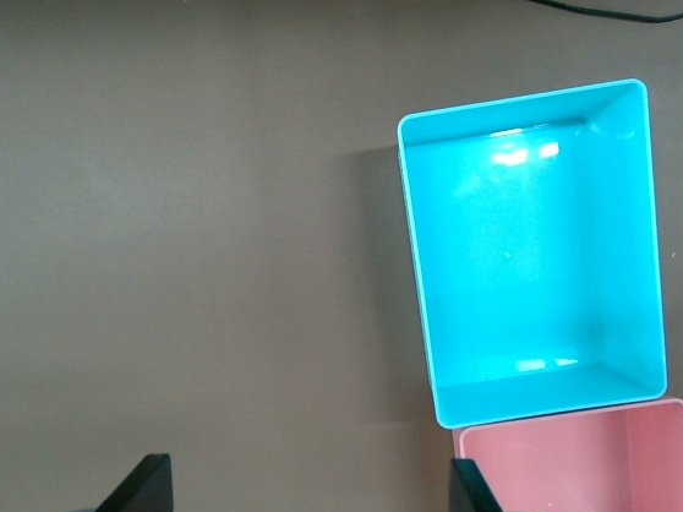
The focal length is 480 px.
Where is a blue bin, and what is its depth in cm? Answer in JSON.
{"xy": [531, 207], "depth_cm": 56.3}
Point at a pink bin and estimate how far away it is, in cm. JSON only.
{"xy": [605, 474], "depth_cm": 60.1}
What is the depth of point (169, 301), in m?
0.586
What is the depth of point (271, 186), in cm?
56.5
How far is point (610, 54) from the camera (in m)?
0.538
